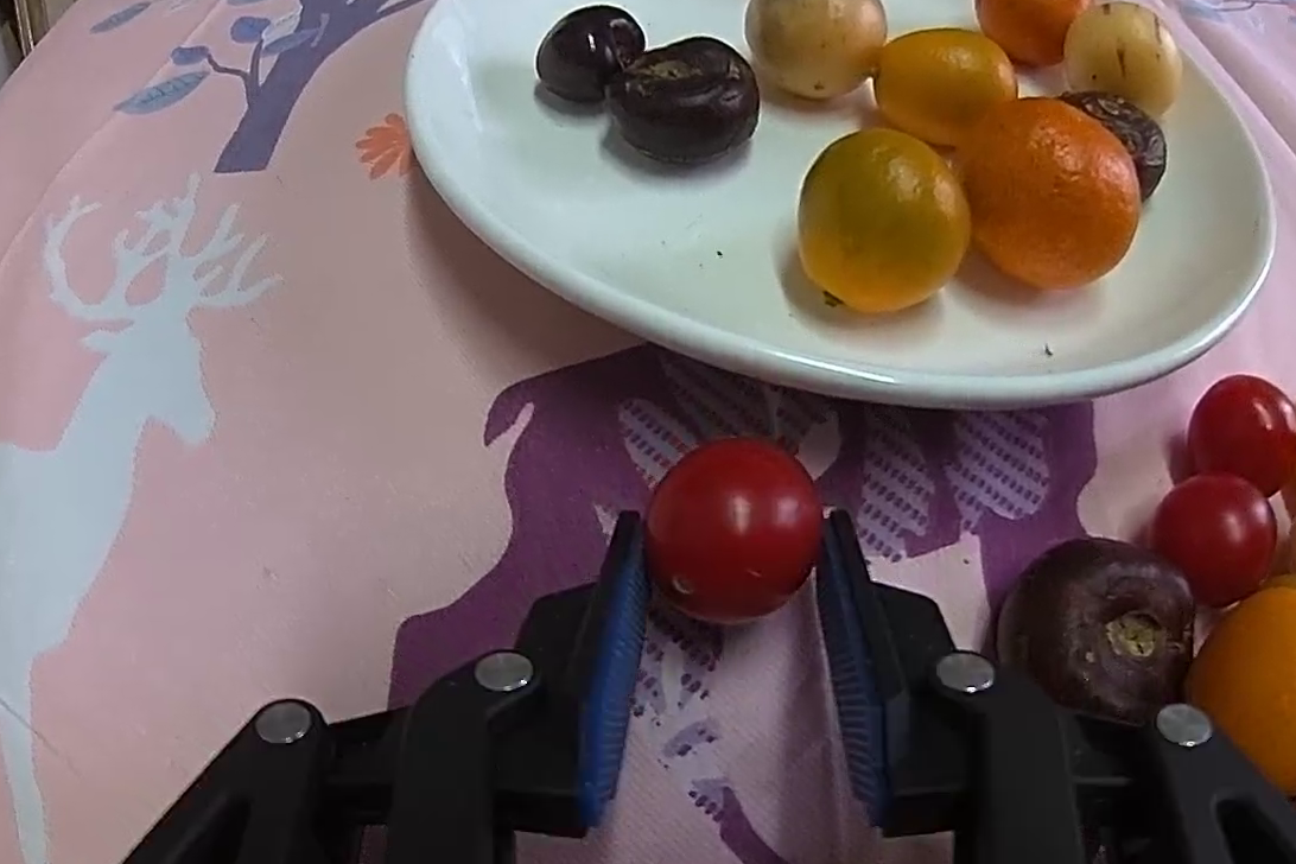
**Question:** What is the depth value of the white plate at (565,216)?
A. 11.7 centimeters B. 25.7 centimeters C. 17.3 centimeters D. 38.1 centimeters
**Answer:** C. 17.3 centimeters

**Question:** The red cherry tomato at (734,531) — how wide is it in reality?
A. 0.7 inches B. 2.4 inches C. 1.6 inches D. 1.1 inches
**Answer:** D. 1.1 inches

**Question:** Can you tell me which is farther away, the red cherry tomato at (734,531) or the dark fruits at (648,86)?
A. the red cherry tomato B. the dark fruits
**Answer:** B. the dark fruits

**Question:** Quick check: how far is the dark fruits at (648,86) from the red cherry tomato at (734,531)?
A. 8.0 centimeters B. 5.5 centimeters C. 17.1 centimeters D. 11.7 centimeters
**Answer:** D. 11.7 centimeters

